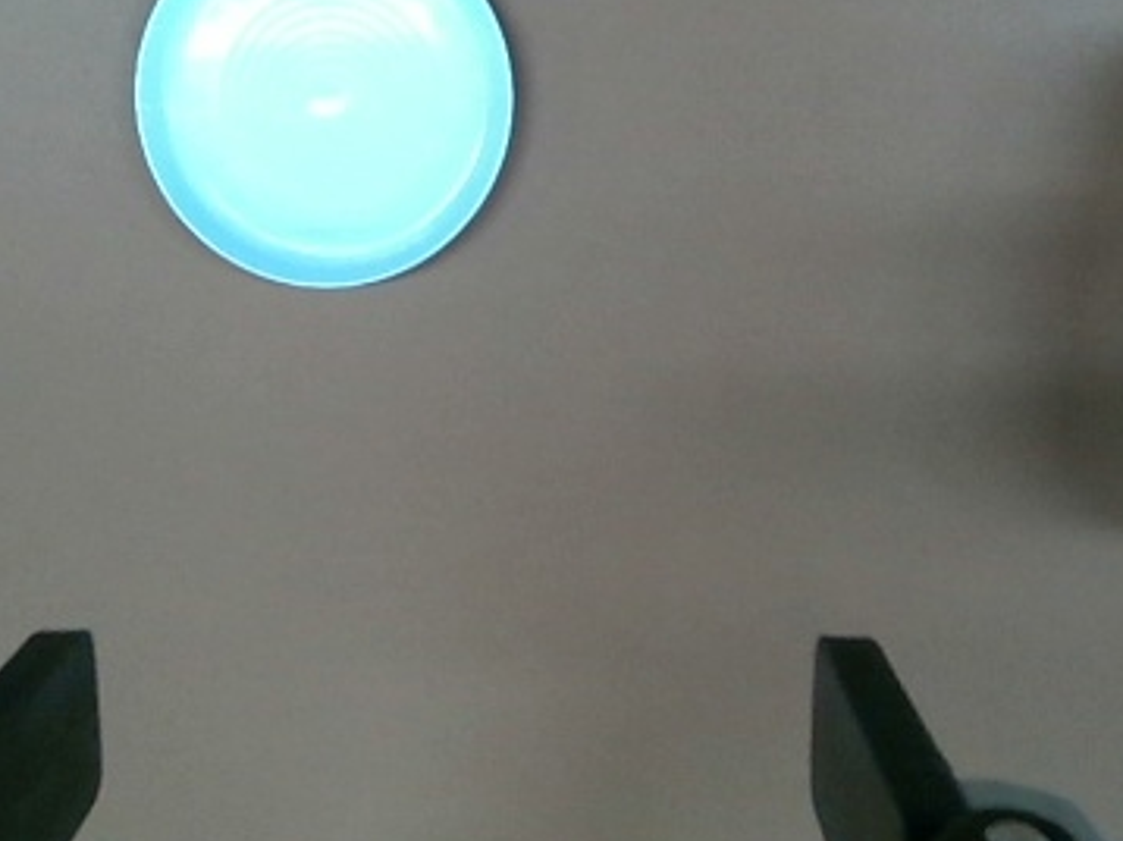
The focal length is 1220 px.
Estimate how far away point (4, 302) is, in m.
0.628
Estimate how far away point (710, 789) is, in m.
0.646
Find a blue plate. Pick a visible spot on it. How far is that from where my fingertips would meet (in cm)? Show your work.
Where the fingertips would meet: pixel (454, 705), depth ≈ 16.4 cm
Blue plate: pixel (327, 95), depth ≈ 60.2 cm
Forward = object depth − fingertip depth = 60.2 − 16.4 = 43.8 cm
Right of the fingertips ≈ -9.0 cm
Down from the fingertips ≈ -13.6 cm
Straight-line distance = √(forward² + right² + down²) = √(43.8² + (-9.0)² + (-13.6)²) = 46.7 cm
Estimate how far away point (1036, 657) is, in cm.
63.1
